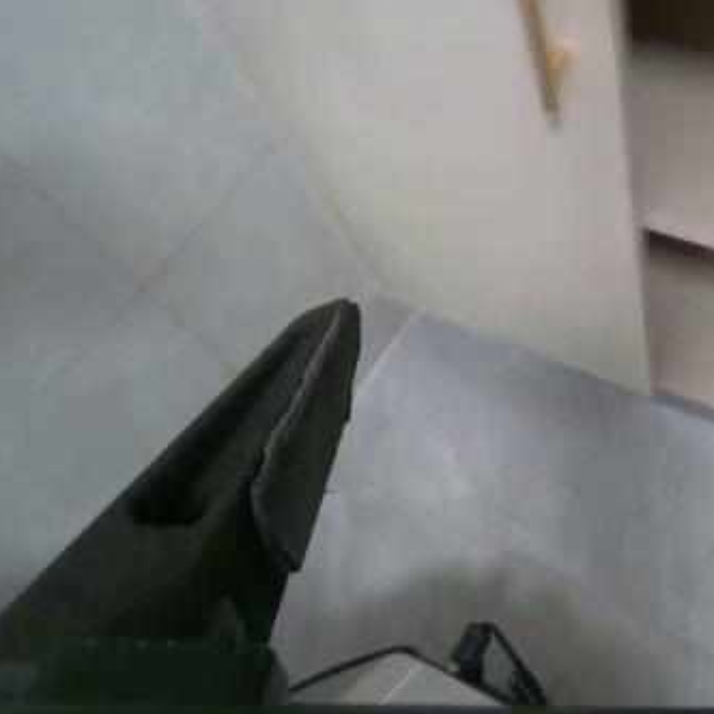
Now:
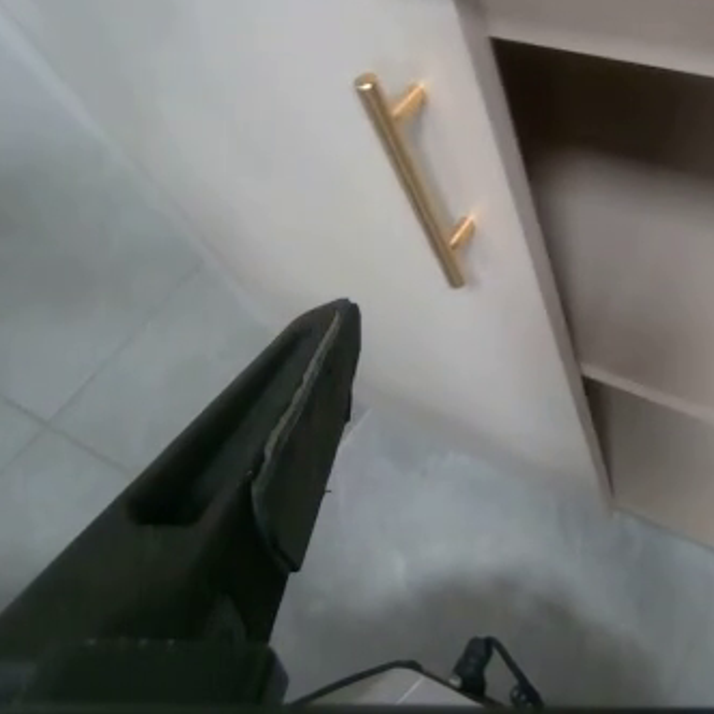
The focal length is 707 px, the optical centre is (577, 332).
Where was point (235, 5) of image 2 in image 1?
out of view
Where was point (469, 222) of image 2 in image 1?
[566, 48]
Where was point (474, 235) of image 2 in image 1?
[568, 62]
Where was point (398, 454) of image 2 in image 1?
[443, 356]
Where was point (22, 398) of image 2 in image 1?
[124, 256]
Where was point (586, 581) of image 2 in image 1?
[625, 465]
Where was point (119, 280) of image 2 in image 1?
[208, 153]
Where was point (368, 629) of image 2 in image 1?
[420, 509]
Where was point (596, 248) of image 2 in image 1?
[655, 122]
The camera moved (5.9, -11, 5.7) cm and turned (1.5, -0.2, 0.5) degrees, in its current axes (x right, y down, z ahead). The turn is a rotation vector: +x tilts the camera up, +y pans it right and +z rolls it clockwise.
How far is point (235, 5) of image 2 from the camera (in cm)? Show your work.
Same point in image 1: out of view, so can't triangulate
Estimated depth ≈ 34.8 cm
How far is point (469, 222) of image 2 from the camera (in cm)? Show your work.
Same point in image 1: (566, 48)
Lens distortion: small
With the camera's turn undone = (566, 48) rotated by (-1.5, 0.2, -0.5) degrees = (566, 69)
Parallax in y = 69 - 222 = -153 px
Pixels from centre = 69 - 332 = -263 px
Depth = (focal length × move down - pixels from centre × move ahead) / parallax = (707 × (-11) - (-263) × 5.7) / (-153) = (-7777 - (-1499.1)) / (-153) = -6277.9 / (-153) = 41.0 cm
